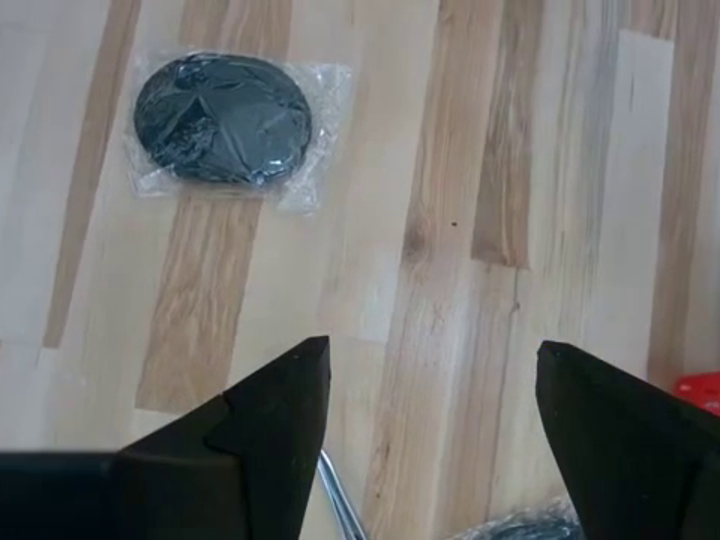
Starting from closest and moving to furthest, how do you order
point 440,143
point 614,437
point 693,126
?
point 614,437, point 440,143, point 693,126

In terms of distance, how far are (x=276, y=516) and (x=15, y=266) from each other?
0.266m

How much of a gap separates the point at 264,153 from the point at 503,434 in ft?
0.719

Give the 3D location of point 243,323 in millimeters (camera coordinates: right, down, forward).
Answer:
(-66, 31, 283)

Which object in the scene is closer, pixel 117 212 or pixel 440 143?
pixel 117 212

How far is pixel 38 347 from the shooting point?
0.269m

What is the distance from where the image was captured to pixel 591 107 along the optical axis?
323mm

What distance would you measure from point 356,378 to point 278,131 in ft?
0.493

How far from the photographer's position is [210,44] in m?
0.297

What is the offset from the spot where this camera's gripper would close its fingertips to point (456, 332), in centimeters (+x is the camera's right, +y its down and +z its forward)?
(4.3, 1.9, 18.9)

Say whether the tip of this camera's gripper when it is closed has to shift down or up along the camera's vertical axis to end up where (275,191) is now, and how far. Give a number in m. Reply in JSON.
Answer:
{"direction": "up", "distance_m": 0.065}

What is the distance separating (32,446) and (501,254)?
0.284m

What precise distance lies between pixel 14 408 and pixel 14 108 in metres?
0.164

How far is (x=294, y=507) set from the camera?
3.23 inches

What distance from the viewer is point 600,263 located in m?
0.312

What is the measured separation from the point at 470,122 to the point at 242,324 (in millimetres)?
190

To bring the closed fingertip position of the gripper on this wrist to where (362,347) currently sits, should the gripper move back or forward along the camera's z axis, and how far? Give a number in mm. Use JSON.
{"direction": "forward", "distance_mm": 181}

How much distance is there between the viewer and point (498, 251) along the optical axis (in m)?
0.305

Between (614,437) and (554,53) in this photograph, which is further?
(554,53)

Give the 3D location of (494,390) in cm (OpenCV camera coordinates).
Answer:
(8.3, 7.5, 29.6)

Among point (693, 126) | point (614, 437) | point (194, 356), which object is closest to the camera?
point (614, 437)

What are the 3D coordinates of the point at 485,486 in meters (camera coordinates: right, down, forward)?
(0.076, 0.131, 0.289)

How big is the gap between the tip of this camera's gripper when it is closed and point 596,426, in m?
0.038

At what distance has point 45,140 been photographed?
28.1cm

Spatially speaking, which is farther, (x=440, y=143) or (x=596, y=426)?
(x=440, y=143)

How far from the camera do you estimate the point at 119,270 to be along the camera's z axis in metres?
0.278

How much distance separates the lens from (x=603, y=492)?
7.6cm
